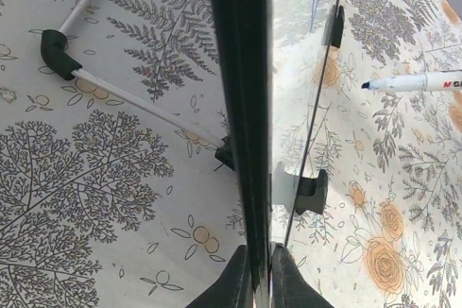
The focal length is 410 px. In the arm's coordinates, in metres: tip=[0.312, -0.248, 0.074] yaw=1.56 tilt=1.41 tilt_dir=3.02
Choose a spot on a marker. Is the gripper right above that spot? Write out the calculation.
Marker: at (425, 81)
Spot straight below the gripper: (189, 295)
Error right in the picture ≈ 0.074 m
Error up in the picture ≈ 0.099 m
Picture right, in the arm's axes = (cos(yaw), sin(yaw)) = (cos(1.56), sin(1.56)) = (0.011, 1.000)
Picture up, in the arm's axes = (-sin(yaw), cos(yaw)) = (-1.000, 0.011)
Move = error right · picture right + error up · picture up = 0.074 · (0.011, 1.000) + 0.099 · (-1.000, 0.011) = (-0.098, 0.075) m
Target = tip + move = (0.312, -0.248) + (-0.098, 0.075) = (0.214, -0.173) m
Length of the move = √((-0.098)² + 0.075²) = 0.123 m
Lined up (within 0.02 m)? 0.123 ≥ 0.02, so no
